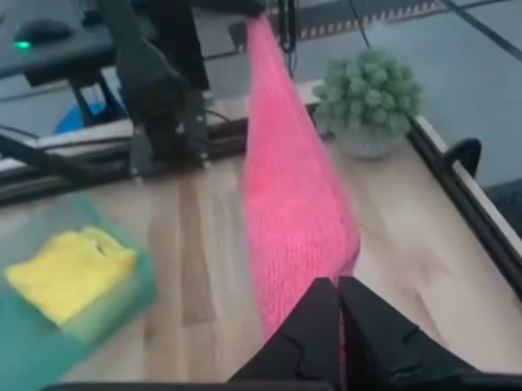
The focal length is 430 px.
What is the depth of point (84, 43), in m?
0.919
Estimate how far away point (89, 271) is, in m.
0.489
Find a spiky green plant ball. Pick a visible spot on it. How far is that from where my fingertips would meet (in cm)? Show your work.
Where the fingertips would meet: at (327, 293), depth ≈ 10.9 cm
Spiky green plant ball: at (368, 92), depth ≈ 54.8 cm
Forward = object depth - fingertip depth = 54.8 - 10.9 = 43.9 cm
Right of the fingertips ≈ 9.6 cm
Down from the fingertips ≈ -18.2 cm
Total distance = sqrt(forward^2 + right^2 + down^2) = sqrt(43.9^2 + 9.6^2 + (-18.2)^2) = 48.5 cm
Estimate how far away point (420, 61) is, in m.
2.572
